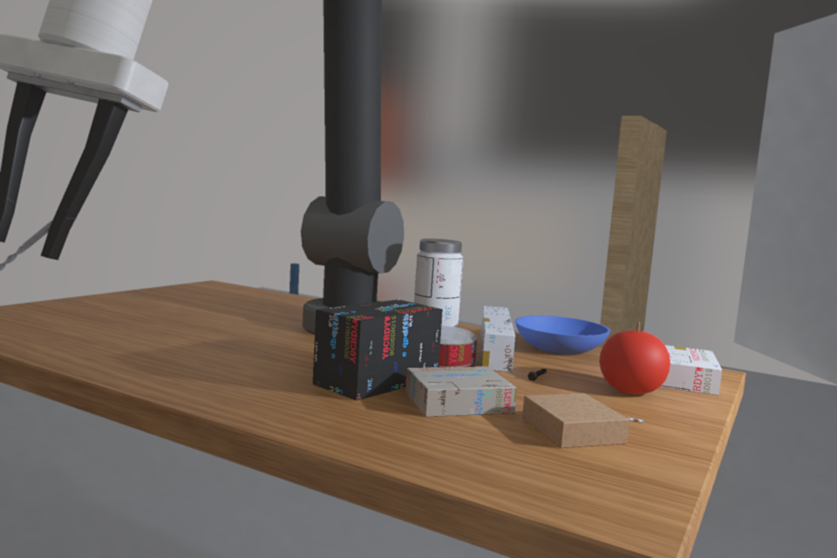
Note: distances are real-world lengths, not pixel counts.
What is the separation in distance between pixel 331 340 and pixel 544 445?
22.6 cm

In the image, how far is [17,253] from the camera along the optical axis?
516mm

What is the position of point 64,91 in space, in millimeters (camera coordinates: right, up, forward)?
(-270, 142, 518)

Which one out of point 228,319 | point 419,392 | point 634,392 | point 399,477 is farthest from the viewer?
point 228,319

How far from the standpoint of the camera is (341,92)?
85.2cm

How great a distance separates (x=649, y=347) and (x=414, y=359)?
242 millimetres

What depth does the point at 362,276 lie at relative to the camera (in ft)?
2.962

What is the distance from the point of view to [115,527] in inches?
85.40

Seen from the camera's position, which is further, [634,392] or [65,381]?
[634,392]

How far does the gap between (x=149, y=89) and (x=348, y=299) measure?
446 mm

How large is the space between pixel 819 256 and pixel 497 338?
4829 millimetres

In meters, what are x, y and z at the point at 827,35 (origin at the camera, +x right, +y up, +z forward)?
(2.879, 1.714, 4.786)

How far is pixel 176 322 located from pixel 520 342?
0.470m

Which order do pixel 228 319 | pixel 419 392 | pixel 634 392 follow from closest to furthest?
pixel 419 392
pixel 634 392
pixel 228 319

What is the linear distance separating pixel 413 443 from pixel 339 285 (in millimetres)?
388

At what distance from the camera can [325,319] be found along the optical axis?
2.181ft

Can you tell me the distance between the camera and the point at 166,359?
739 mm

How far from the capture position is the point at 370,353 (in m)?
0.648

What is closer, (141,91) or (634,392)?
(141,91)

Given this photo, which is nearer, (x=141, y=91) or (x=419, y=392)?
(x=141, y=91)

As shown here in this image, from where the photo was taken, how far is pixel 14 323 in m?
0.858

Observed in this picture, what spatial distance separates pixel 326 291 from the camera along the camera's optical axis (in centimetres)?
91.7

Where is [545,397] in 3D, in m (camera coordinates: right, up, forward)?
(0.116, -0.108, 0.620)
